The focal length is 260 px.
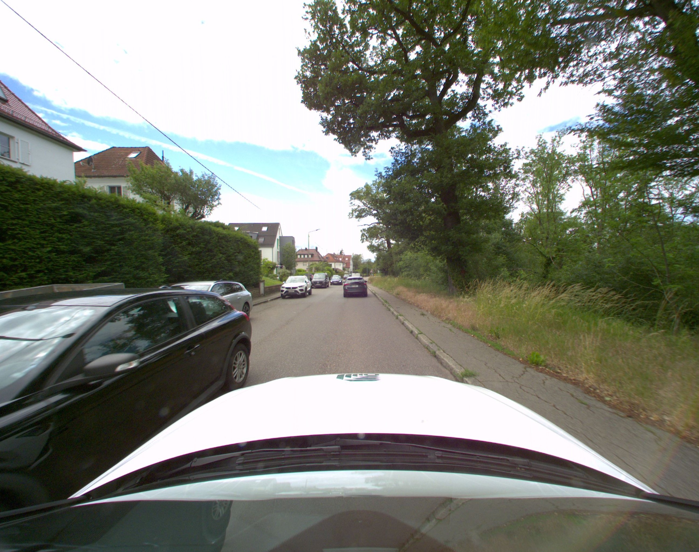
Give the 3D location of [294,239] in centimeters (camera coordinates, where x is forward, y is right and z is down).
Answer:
(6550, -1500, -875)

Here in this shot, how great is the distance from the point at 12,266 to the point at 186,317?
518cm

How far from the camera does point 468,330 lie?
255 inches

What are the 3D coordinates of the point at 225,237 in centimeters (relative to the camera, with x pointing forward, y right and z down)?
(1423, -704, -200)

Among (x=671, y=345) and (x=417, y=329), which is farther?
(x=417, y=329)

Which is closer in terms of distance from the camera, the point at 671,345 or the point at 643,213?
the point at 671,345

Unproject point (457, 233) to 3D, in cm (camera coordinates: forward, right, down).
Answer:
(1326, 521, -206)

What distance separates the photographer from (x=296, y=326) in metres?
8.26

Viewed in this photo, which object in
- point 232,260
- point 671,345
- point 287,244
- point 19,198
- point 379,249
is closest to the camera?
point 671,345

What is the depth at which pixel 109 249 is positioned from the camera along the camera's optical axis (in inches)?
292

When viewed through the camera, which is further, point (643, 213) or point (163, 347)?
point (643, 213)

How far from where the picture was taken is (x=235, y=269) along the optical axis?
15.4 meters

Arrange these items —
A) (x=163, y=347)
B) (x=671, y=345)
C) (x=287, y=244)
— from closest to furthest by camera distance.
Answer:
(x=163, y=347)
(x=671, y=345)
(x=287, y=244)

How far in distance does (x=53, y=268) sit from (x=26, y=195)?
5.25ft

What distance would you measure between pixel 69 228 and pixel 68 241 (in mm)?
421

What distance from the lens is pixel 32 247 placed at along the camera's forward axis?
18.5ft

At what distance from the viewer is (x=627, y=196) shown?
304 inches

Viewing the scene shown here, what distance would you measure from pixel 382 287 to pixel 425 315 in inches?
702

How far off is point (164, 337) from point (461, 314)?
7.16 metres

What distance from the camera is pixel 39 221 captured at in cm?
577

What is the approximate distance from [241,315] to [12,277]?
541 centimetres

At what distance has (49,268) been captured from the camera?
19.5 feet

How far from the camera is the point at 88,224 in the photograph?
21.9 feet
